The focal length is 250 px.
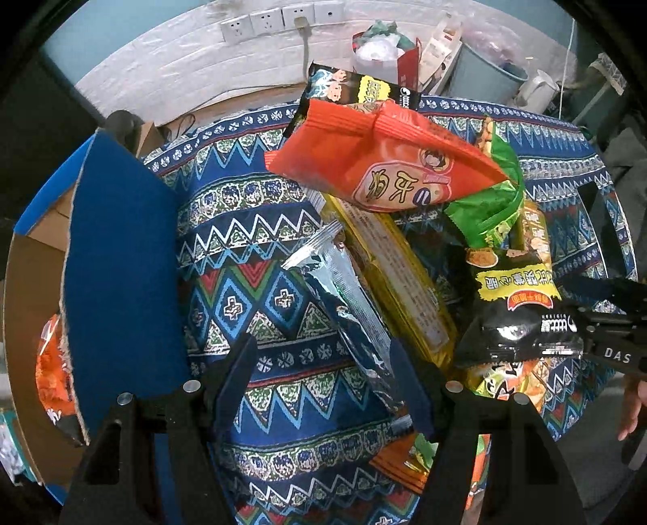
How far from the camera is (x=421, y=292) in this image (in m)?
0.15

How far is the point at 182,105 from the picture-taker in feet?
1.98

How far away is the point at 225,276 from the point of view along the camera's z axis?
0.17m

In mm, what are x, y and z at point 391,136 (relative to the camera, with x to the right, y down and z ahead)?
(36, -70, 111)

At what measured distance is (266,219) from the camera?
0.18 m

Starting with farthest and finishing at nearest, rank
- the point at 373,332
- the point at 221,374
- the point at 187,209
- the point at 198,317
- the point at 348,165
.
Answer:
the point at 187,209 → the point at 198,317 → the point at 373,332 → the point at 348,165 → the point at 221,374

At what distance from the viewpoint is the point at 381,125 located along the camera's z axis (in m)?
0.11

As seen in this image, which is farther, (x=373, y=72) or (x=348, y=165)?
(x=373, y=72)

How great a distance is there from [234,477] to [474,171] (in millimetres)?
287

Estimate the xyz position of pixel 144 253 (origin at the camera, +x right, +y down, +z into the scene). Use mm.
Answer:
(-124, -13, 141)

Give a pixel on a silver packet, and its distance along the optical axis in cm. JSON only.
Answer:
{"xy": [348, 315], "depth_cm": 15.2}

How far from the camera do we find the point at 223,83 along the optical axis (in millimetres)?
577

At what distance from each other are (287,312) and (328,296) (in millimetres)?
33

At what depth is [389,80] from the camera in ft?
1.54

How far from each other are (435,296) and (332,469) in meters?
0.15

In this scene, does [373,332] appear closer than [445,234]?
Yes

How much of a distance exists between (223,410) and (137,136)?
894 mm

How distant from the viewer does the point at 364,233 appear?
0.16 meters
